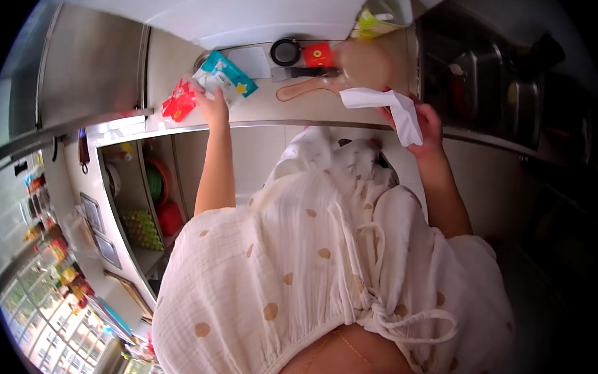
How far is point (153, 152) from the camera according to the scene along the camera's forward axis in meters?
1.04

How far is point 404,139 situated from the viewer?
11.57 inches

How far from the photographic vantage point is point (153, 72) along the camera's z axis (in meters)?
0.43

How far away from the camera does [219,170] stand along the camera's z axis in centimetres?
36.5

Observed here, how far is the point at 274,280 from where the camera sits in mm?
173

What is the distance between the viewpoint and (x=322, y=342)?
0.13 meters

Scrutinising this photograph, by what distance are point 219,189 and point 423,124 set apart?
368 mm

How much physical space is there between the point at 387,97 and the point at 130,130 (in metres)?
1.14

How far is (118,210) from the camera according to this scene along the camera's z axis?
90.2 centimetres

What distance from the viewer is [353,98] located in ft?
0.99

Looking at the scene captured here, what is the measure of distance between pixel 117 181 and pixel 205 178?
0.97 m

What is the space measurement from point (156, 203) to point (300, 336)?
131.0 cm

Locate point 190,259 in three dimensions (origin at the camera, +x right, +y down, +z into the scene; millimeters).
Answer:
(-117, 77, 194)

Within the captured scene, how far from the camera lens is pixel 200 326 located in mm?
132

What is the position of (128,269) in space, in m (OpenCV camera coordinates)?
(-0.849, 0.408, 0.722)

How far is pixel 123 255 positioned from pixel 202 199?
2.777 feet

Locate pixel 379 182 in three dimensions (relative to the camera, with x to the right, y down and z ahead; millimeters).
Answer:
(163, -10, 401)
